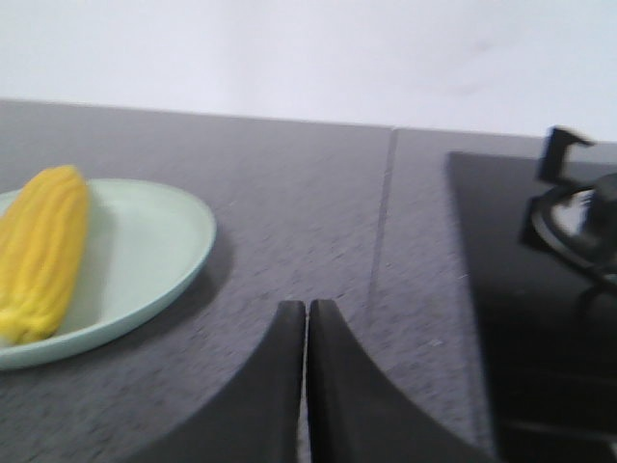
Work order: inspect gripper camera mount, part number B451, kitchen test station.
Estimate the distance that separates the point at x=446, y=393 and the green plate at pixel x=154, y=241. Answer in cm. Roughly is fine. It's about 21 cm.
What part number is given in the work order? B451
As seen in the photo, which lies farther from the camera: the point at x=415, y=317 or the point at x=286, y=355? That's the point at x=415, y=317.
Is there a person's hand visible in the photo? No, there is no person's hand in view.
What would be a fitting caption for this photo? Yellow corn-like item on a plate beside a stove
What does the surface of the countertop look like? It is dark grey with a speckled, mottled pattern.
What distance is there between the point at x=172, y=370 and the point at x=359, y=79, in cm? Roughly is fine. It's about 47 cm.
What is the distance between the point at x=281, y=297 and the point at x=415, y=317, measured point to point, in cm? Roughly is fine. 8 cm
